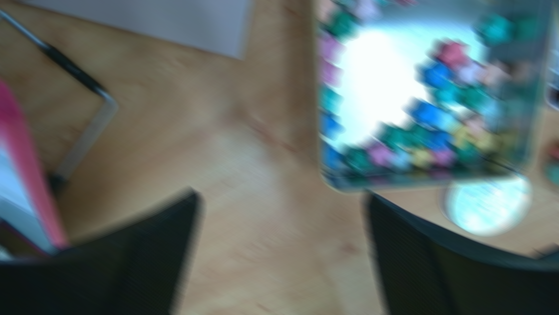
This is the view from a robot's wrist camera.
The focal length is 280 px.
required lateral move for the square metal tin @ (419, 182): right
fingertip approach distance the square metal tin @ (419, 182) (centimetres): 6.9
